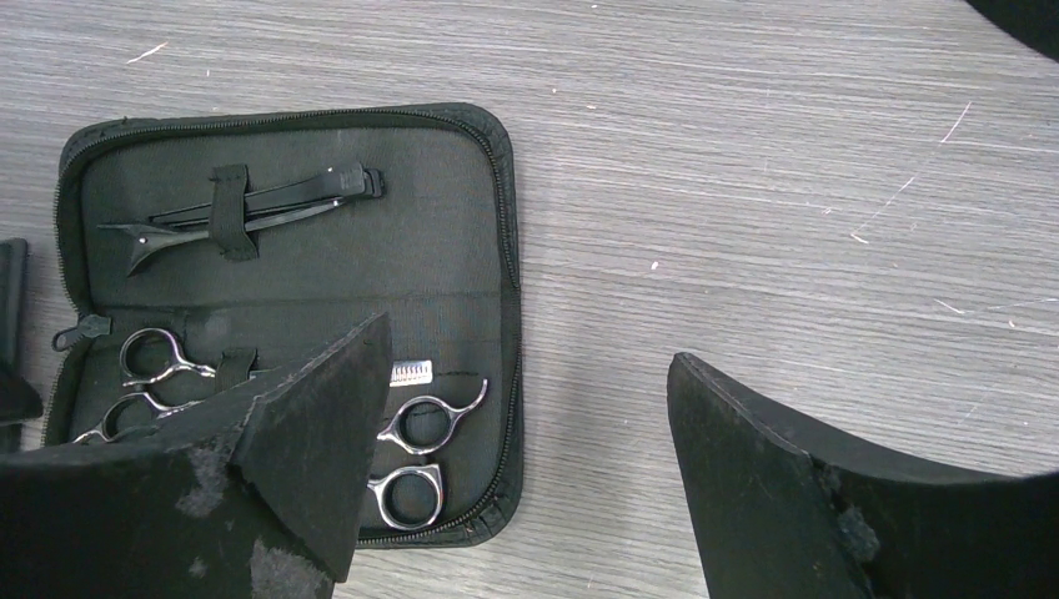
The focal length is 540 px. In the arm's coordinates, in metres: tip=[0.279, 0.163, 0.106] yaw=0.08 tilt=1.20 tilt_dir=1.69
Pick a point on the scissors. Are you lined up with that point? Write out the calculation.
Scissors: at (428, 473)
Where the gripper would land if lowered vertically: (545, 405)
Offset right in the picture ≈ -0.047 m
Offset up in the picture ≈ -0.029 m
Picture right, in the arm's axes = (cos(yaw), sin(yaw)) = (cos(0.08), sin(0.08)) = (0.997, 0.080)
Picture up, in the arm's axes = (-sin(yaw), cos(yaw)) = (-0.080, 0.997)
Move = offset right · picture right + offset up · picture up = -0.047 · (0.997, 0.080) + (-0.029) · (-0.080, 0.997) = (-0.045, -0.033) m
Goal = tip + move = (0.279, 0.163) + (-0.045, -0.033) = (0.234, 0.130) m
Length of the move = √((-0.045)² + (-0.033)²) = 0.056 m
Lined up (within 0.02 m)? 0.056 ≥ 0.02, so no
